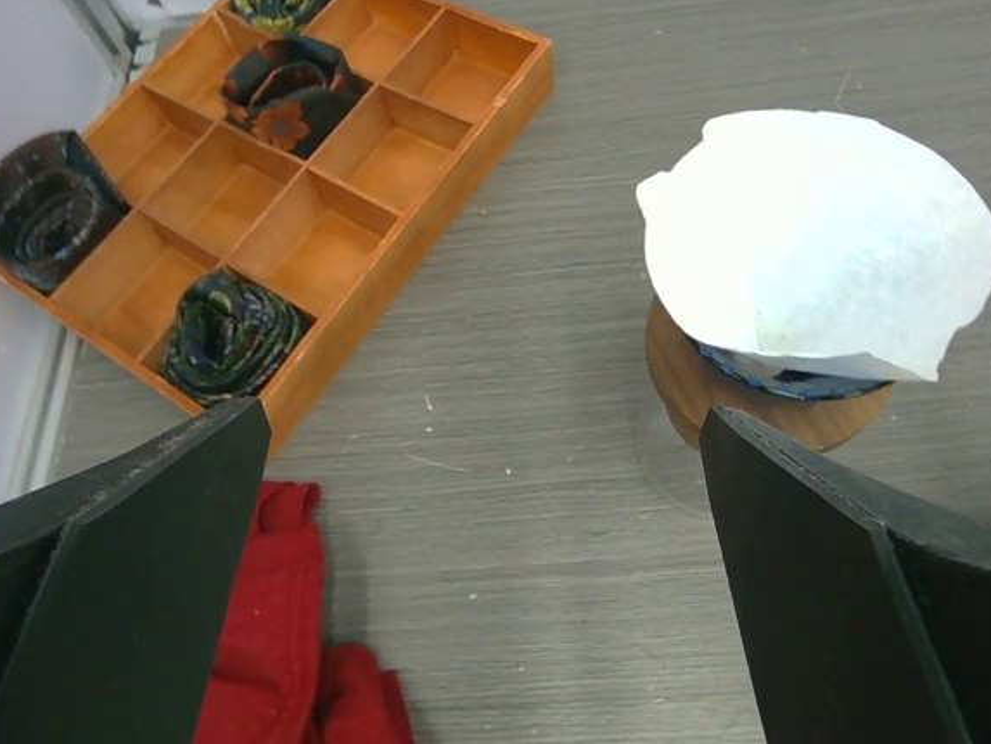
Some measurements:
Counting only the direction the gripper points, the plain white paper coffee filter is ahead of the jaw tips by 9.2 cm.
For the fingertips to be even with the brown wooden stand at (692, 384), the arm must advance 9.5 cm.
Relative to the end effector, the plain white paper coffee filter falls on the right.
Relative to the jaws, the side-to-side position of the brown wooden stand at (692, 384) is 8.3 cm right.
